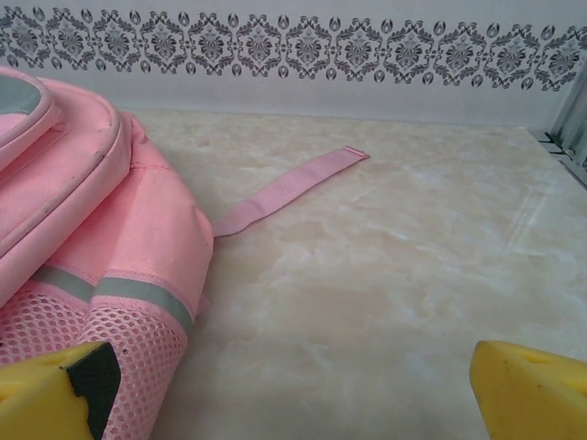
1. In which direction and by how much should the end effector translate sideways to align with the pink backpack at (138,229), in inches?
Probably 3.1 in left.
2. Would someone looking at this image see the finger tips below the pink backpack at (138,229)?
Yes.
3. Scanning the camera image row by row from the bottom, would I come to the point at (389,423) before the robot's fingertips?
Yes.
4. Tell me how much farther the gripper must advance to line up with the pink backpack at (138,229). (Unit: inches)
3.5 in ahead.
